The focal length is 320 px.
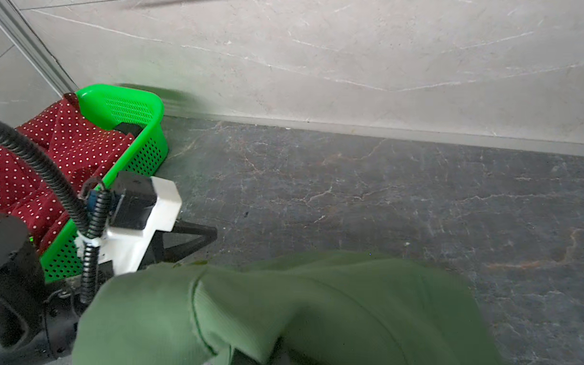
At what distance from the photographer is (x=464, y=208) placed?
428 millimetres

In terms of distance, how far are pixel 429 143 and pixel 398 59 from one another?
0.128 m

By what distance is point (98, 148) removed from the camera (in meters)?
0.531

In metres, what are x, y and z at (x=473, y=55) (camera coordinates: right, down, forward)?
(0.222, -0.148, 0.413)

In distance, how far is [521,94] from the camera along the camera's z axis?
1.427ft

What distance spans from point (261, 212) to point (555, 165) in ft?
1.267

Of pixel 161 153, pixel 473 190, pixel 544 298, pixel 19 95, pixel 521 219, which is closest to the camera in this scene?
pixel 544 298

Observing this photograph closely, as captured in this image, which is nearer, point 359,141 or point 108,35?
point 359,141

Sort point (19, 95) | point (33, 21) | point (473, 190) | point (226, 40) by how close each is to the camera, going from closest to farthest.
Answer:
point (473, 190), point (226, 40), point (33, 21), point (19, 95)

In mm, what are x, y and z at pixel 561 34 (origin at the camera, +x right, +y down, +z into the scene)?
(290, -151, 370)

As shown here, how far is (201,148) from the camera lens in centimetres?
58.0

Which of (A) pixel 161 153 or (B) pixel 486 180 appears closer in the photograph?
(B) pixel 486 180

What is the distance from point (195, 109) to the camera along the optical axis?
0.647 metres

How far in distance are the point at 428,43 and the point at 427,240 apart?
0.755 ft

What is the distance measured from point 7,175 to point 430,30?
65.6 centimetres

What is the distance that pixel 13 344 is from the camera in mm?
202

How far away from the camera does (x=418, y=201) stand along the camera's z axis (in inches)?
17.53

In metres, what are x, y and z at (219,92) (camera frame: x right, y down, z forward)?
(-0.142, -0.162, 0.598)

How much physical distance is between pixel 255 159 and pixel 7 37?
0.612 meters

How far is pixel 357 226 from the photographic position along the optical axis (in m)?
0.440

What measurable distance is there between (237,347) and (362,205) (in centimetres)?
39.1

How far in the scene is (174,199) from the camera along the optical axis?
0.232 meters
